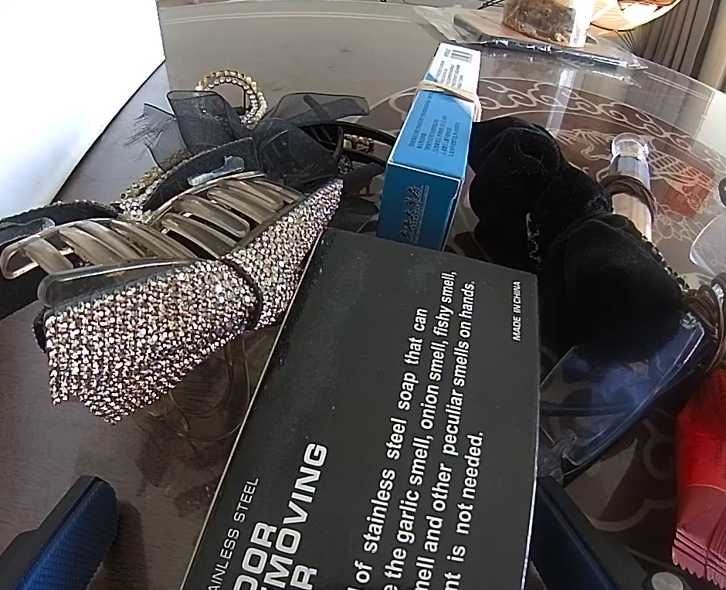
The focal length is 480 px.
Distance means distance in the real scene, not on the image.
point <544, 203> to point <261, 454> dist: 4.3 inches
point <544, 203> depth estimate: 5.4 inches
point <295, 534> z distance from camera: 2.9 inches
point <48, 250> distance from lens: 2.9 inches
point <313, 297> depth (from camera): 4.2 inches
